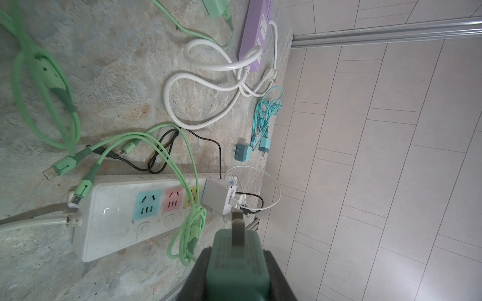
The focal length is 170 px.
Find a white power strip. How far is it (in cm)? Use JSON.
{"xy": [131, 208], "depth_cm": 19.7}
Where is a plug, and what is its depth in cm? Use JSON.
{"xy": [66, 164], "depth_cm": 15.2}
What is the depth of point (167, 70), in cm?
23.0
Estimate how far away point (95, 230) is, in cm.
16.9
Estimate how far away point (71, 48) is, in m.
0.149
